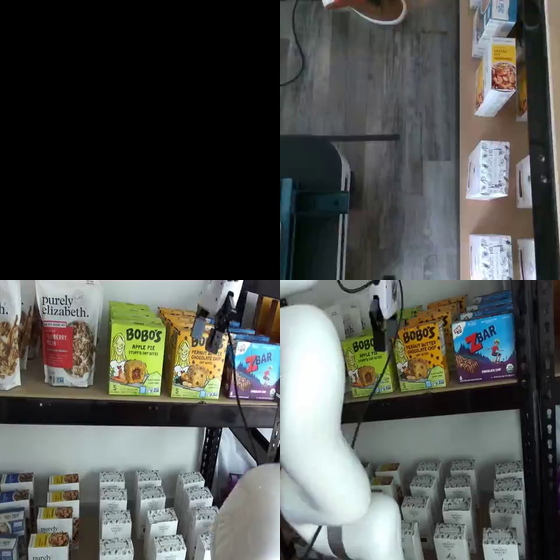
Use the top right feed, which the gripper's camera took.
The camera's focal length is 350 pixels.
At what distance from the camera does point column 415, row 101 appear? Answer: ~108.3 centimeters
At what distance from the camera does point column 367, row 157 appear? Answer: ~104.4 centimeters
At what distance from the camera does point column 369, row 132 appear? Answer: ~106.0 centimeters
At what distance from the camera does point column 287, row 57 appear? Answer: ~112.4 centimeters
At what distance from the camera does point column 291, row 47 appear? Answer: ~113.1 centimeters
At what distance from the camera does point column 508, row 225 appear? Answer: ~93.0 centimeters
